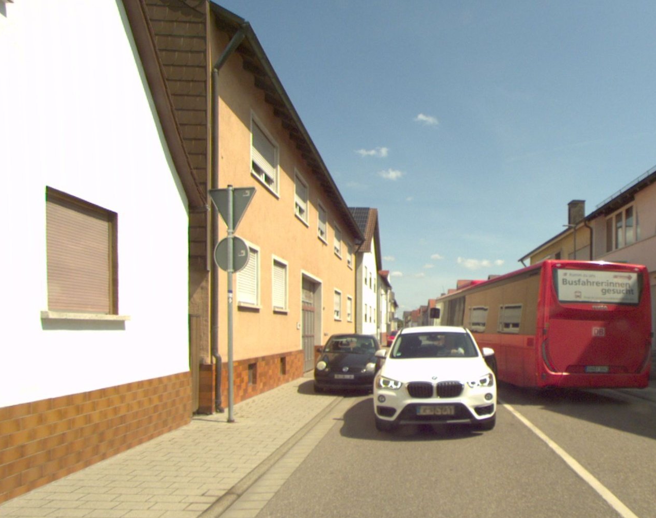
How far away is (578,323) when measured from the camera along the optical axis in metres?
8.28

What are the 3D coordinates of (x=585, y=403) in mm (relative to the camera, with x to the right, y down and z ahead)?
(5892, 3248, 9531)

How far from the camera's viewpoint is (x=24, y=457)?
4.64 metres

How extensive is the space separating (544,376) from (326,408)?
454 cm

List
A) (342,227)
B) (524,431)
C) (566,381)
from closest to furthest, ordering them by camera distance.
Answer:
(524,431), (566,381), (342,227)

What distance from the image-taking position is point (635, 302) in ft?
27.1

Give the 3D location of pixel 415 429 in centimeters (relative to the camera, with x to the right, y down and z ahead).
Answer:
(124, 243, 637)

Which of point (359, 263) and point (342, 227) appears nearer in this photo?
point (342, 227)

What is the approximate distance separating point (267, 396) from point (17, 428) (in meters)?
7.02

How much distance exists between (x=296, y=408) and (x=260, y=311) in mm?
2503

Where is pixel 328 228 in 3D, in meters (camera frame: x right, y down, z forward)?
(0.16, -1.18, 19.95)

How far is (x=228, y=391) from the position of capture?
9.11 meters

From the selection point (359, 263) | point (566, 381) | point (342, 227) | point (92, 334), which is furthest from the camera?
point (359, 263)

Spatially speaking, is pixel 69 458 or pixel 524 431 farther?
pixel 524 431

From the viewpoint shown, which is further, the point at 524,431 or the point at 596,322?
the point at 596,322

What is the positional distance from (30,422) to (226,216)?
4.19 m

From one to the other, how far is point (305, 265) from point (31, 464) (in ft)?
37.4

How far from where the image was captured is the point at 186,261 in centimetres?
870

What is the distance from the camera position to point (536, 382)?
8.50m

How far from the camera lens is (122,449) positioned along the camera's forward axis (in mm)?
5990

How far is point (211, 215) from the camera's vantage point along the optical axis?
8192 millimetres

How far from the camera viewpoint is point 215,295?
8992mm

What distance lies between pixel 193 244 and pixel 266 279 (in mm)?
3342
